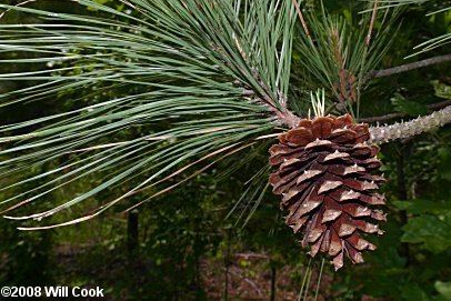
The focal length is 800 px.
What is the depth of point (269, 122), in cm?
58.4
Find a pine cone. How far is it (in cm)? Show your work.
Position in the image: (329, 186)
Edges: (313, 120), (353, 262)
Size in the image = sqrt((353 - 313)^2 + (262 - 120)^2) = 148 px
Real size: about 10.0 cm
Distance from the camera = focal length * real size / size in the image = 800 * 10.0 / 148 = 54.1 cm
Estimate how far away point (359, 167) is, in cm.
53.8
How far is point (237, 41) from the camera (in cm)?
58.2
